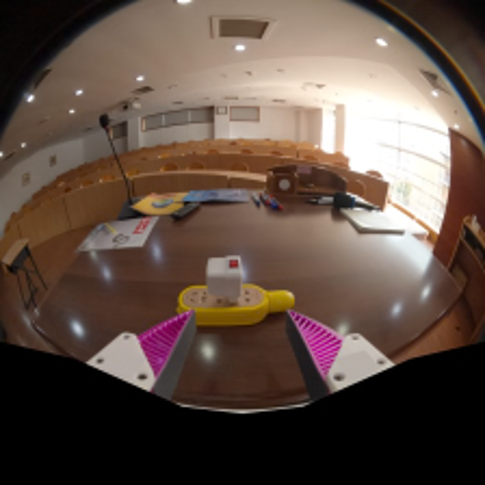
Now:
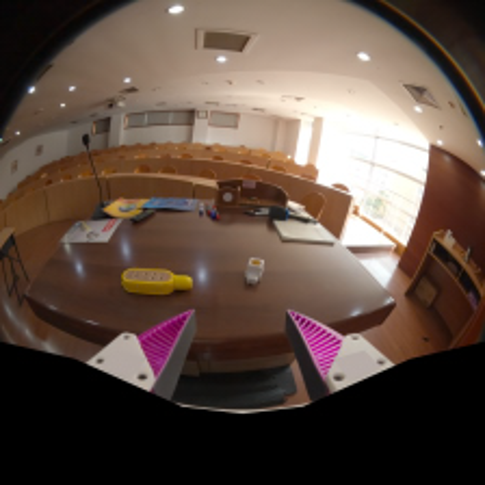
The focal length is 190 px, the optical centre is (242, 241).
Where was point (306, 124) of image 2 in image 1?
[328, 113]
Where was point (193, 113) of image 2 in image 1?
[213, 110]
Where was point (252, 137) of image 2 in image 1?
[275, 129]
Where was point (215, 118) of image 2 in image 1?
[235, 113]
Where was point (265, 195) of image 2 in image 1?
[319, 182]
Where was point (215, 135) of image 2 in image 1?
[237, 130]
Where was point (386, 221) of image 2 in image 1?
[417, 208]
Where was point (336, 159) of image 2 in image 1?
[363, 146]
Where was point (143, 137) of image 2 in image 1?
[164, 138]
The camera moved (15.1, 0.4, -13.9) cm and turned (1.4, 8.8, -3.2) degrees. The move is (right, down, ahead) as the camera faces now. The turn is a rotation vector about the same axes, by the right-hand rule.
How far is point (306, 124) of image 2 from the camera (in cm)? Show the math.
Match in image 1: (328, 113)
Lens distortion: too large to triangulate
Estimated depth ≈ 580.6 cm
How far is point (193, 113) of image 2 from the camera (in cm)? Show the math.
Match in image 1: (213, 110)
Lens distortion: too large to triangulate
Estimated depth ≈ 626.5 cm
